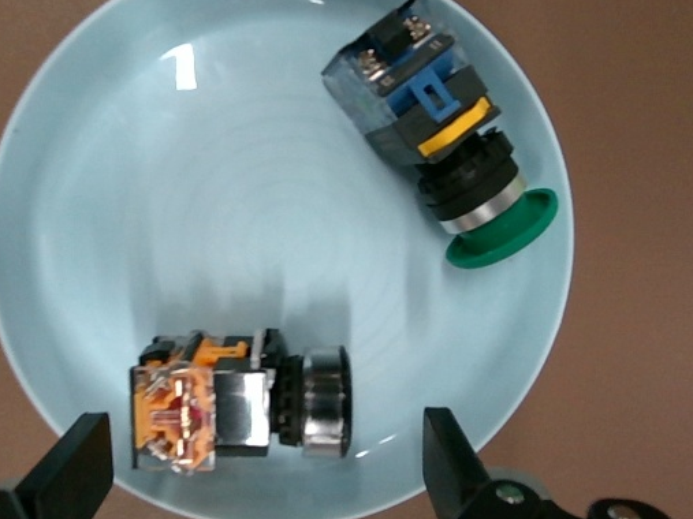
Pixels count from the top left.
claw tip to the light blue plate at (x=185, y=185) distance: 81mm
